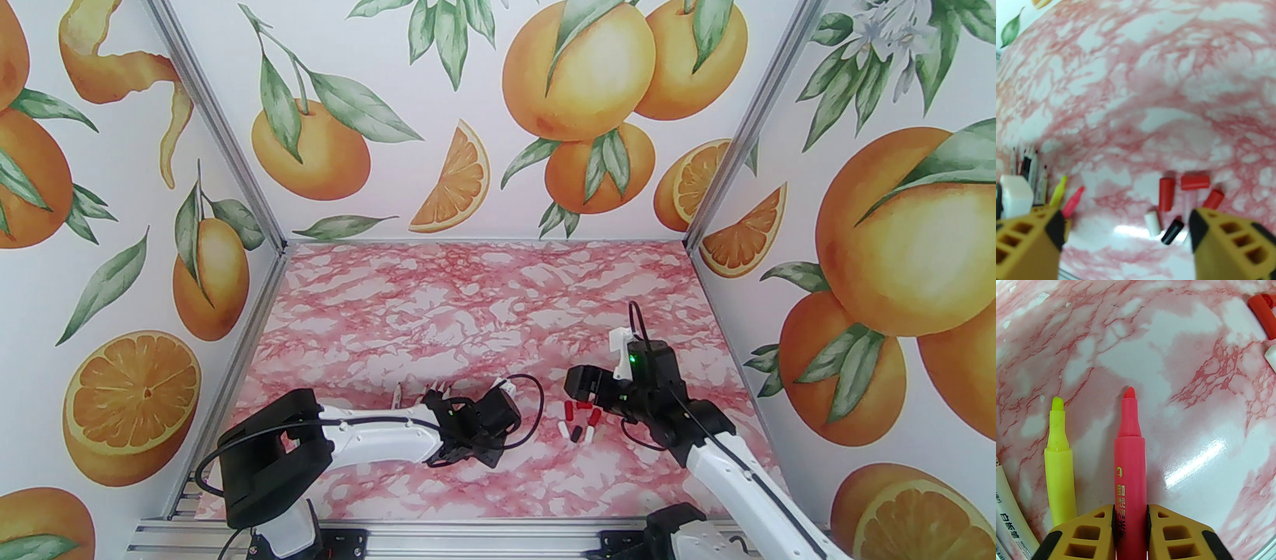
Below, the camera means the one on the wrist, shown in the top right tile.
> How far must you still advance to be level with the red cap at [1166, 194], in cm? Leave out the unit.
7.9
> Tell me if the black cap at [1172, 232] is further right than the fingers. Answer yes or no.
Yes
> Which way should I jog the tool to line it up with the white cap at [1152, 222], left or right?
right
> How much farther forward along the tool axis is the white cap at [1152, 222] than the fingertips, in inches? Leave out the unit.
2.5
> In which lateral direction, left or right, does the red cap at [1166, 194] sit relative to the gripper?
right
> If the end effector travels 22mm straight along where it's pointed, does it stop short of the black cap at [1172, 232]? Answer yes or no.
Yes
